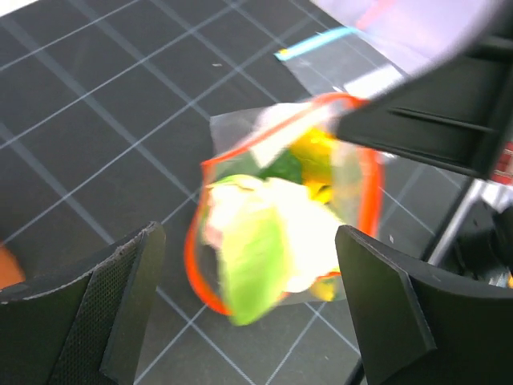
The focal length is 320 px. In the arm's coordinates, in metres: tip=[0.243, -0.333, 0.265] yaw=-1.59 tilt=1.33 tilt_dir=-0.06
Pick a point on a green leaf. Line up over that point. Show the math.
Green leaf: at (253, 261)
Spot straight below the gripper: (218, 300)
Offset right in the image ≈ 0.013 m
Offset up in the image ≈ 0.003 m
Image right, in the arm's axes = (cos(yaw), sin(yaw)) = (cos(-1.59), sin(-1.59)) = (-0.019, -1.000)
Image up, in the arm's axes = (-sin(yaw), cos(yaw)) = (1.000, -0.019)
Move = offset right × image right + offset up × image up = 0.013 × (-0.019, -1.000) + 0.003 × (1.000, -0.019) = (0.003, -0.013) m
New position = tip + move = (0.243, -0.333) + (0.003, -0.013) = (0.246, -0.346) m
Length of the move = √(0.003² + (-0.013)²) = 0.013 m
Already lined up (within 0.02 m)? 0.013 < 0.02, so yes
